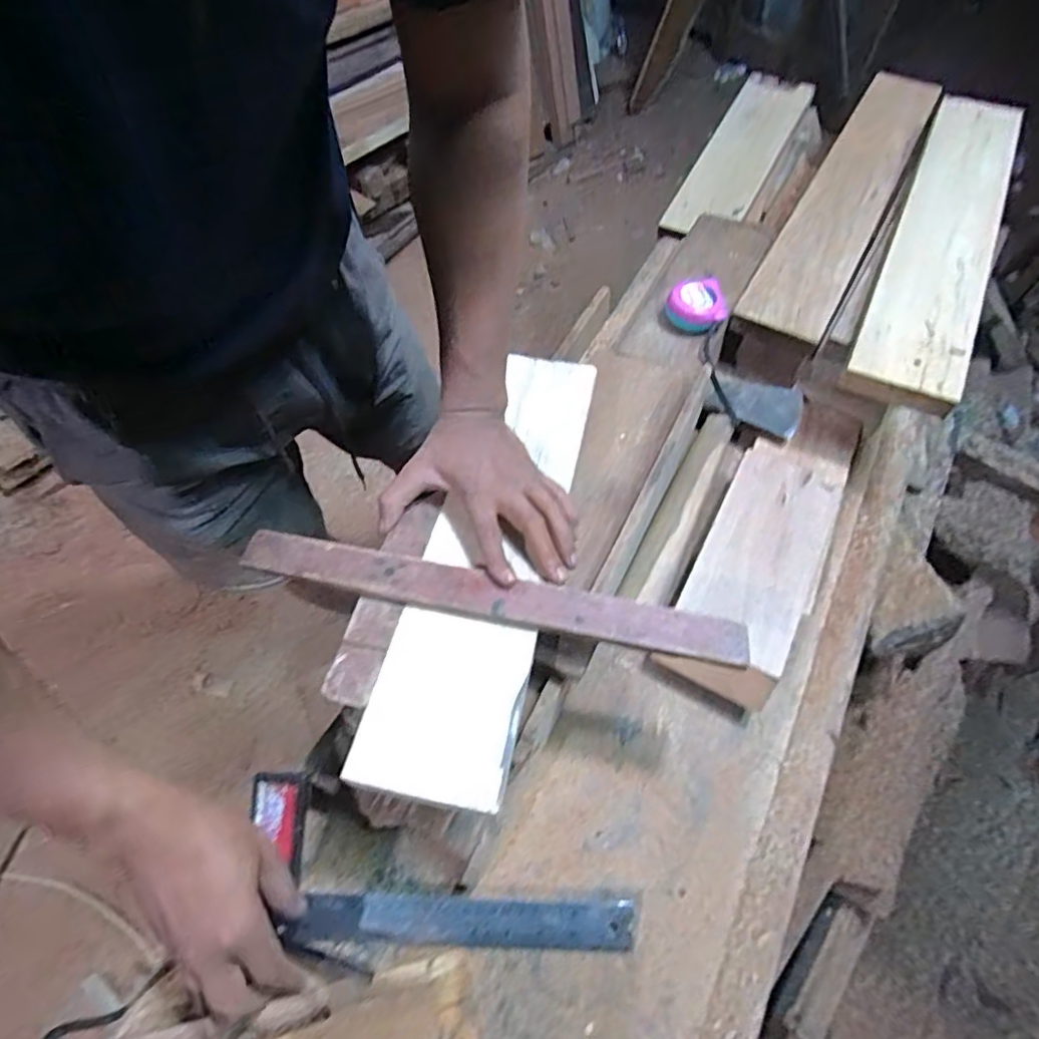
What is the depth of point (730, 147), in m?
0.914
